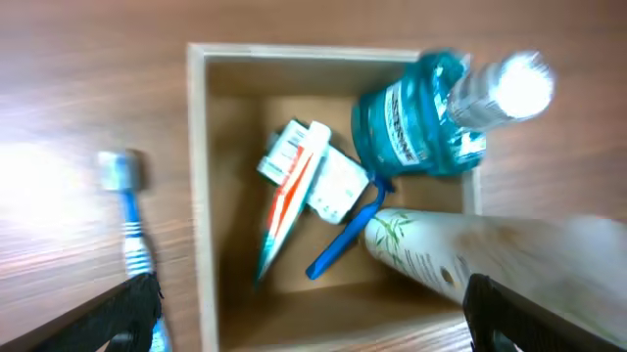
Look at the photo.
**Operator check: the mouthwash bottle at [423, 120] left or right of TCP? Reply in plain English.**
Pretty sure it's right.

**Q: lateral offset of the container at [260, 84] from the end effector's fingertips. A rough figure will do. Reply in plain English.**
Just about 4cm left.

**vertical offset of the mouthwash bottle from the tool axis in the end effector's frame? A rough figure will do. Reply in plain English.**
Go 2cm up.

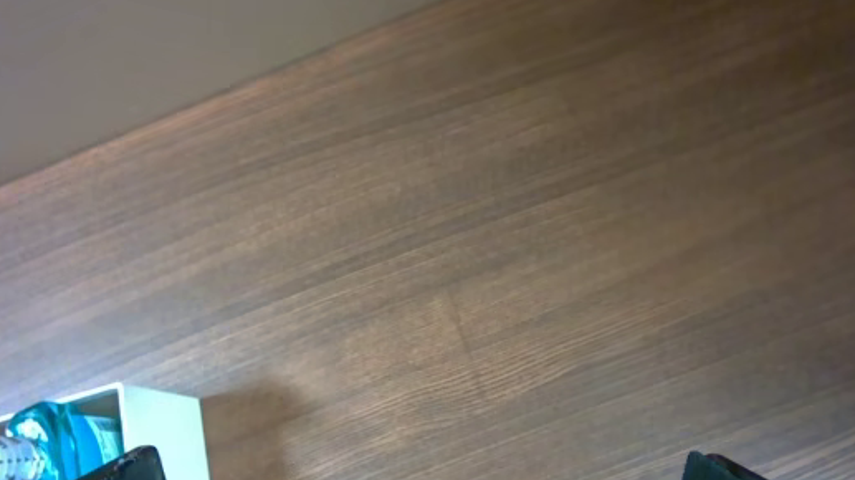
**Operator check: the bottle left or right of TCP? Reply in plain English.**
Pretty sure it's left.

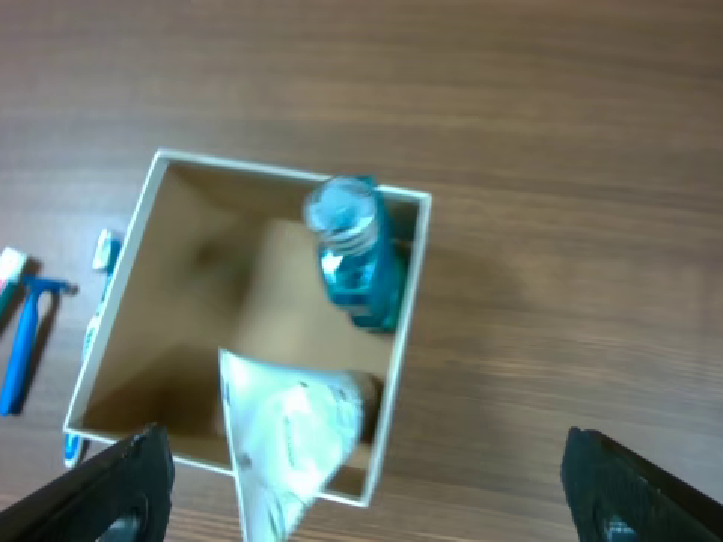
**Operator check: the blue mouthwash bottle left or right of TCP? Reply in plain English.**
Pretty sure it's left.

